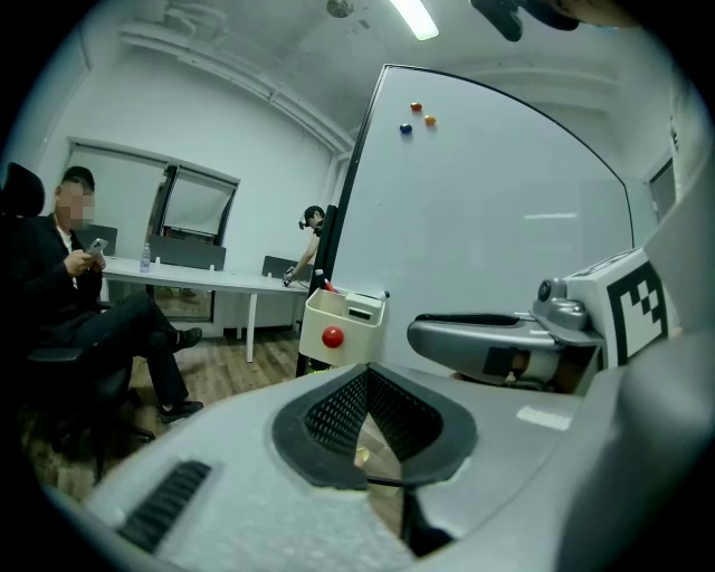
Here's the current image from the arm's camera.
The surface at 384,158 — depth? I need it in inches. 12.6 inches.
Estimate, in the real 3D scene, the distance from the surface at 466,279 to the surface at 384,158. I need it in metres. 0.312 metres.
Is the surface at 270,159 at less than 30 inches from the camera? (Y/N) N.
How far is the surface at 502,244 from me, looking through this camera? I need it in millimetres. 284 millimetres.
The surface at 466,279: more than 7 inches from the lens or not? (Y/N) Y.
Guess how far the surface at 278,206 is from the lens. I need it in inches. 73.6 inches.
